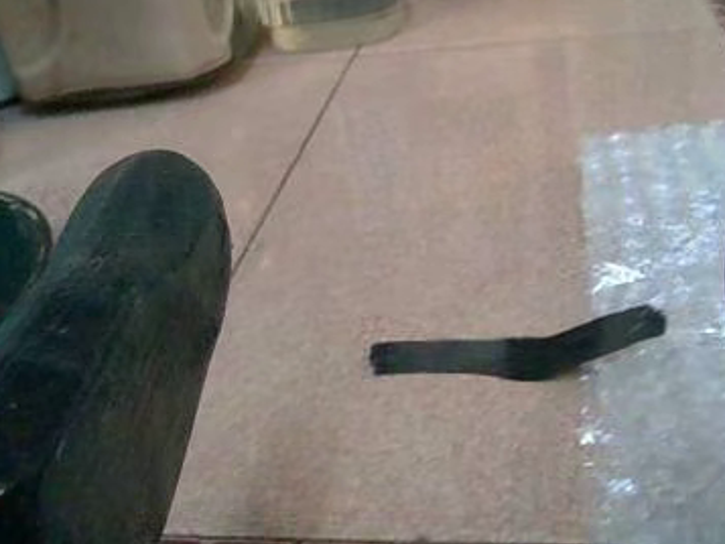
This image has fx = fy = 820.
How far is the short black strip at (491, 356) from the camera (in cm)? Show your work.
Physical span ≈ 7.5 cm
Opposite edges: (374, 373), (662, 333)
Span in pixels = √((662 − 374)² + (373 − 333)²) = 291 px
Distance from the camera = focal length × physical span / span in pixels = 820 × 7.5 / 291 = 21.1 cm
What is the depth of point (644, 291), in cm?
20.5
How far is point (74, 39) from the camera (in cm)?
39.6
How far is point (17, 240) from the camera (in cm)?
27.7
